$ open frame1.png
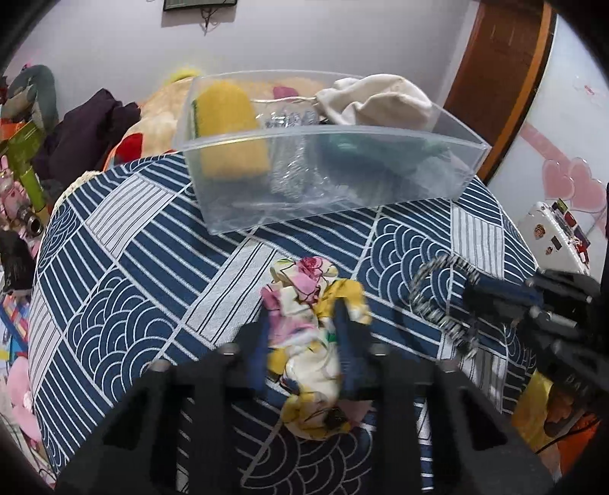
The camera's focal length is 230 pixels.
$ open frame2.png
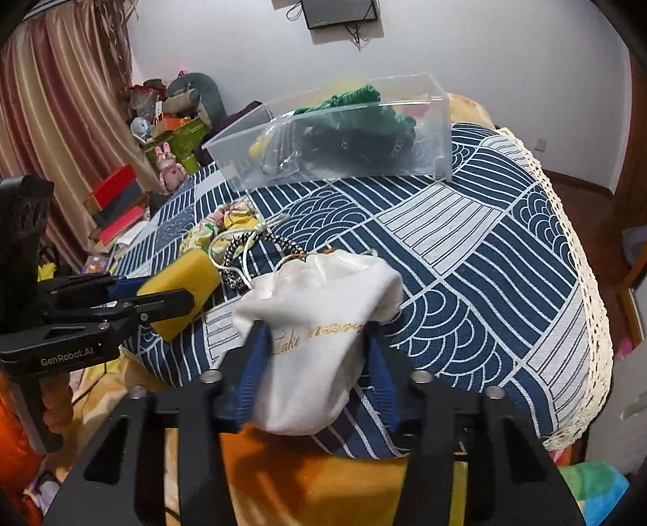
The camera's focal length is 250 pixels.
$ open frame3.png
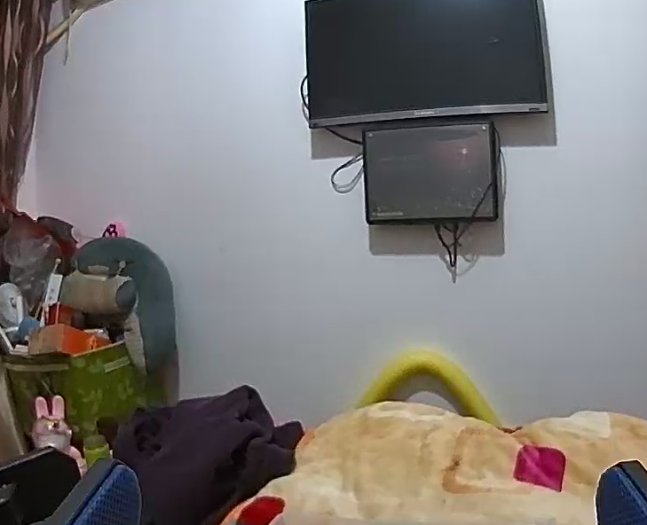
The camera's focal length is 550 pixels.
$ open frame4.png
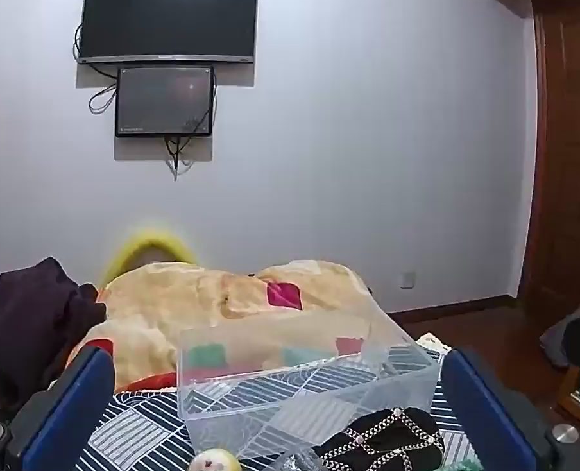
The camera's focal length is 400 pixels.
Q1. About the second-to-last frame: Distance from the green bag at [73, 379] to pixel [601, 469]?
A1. About 58.2 in.

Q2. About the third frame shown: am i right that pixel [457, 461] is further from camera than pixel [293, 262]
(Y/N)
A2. N

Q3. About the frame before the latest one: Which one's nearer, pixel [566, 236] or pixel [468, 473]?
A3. Pixel [468, 473] is the nearer one.

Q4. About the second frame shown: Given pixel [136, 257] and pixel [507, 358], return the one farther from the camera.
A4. Pixel [136, 257] is further.

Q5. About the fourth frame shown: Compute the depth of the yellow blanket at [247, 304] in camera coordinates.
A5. The camera is 34.8 in from the yellow blanket at [247, 304].

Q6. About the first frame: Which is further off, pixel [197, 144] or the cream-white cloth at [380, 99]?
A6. That's the cream-white cloth at [380, 99].

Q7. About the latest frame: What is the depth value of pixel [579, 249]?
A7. About 69.7 in.

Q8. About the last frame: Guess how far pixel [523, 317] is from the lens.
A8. Around 82.5 in.

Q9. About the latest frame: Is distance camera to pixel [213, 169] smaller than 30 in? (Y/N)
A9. N

